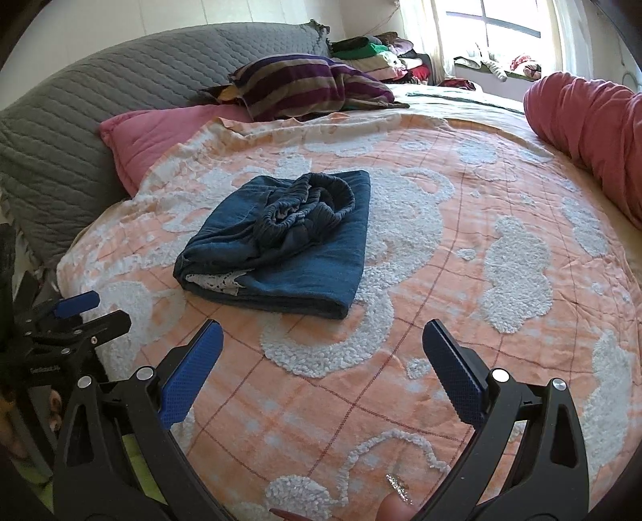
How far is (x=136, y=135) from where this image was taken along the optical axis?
519 mm

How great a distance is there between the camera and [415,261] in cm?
23.4

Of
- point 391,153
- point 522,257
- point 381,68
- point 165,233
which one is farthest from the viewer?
point 381,68

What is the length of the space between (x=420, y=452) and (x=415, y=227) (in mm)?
233

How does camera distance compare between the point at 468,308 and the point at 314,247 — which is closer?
the point at 468,308

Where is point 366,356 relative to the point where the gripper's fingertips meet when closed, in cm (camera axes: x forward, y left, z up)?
(3.6, -3.2, -3.6)

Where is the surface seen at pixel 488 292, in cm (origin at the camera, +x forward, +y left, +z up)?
(18.7, -15.5, -3.4)

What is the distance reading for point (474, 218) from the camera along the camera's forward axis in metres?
0.271

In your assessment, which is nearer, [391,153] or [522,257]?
[522,257]

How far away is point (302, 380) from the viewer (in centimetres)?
15.7

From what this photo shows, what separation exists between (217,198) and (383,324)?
0.375m

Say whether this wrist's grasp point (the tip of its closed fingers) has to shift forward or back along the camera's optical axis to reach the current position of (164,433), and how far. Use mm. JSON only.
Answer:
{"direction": "back", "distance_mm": 89}

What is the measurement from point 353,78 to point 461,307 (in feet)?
2.862

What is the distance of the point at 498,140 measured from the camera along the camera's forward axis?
0.447 metres

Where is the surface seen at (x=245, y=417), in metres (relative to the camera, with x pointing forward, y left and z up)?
(0.139, 0.052, -0.112)

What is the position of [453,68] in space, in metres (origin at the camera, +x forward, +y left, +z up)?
(1.723, -1.375, 1.942)

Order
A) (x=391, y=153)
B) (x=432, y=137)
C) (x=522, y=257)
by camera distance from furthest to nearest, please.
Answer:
(x=432, y=137), (x=391, y=153), (x=522, y=257)

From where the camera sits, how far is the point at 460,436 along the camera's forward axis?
0.345 ft

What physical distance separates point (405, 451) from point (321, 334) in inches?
4.25

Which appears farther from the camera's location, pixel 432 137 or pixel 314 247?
pixel 432 137

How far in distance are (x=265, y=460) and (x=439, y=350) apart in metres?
0.128

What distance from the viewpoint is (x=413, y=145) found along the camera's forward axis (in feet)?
1.512

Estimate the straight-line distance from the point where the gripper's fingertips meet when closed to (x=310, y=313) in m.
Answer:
0.070

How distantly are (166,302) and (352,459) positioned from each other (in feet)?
0.800

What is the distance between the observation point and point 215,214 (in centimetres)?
27.4

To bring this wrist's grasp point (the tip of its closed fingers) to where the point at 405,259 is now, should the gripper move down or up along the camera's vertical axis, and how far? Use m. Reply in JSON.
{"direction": "up", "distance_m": 0.033}

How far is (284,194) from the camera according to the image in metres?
0.262
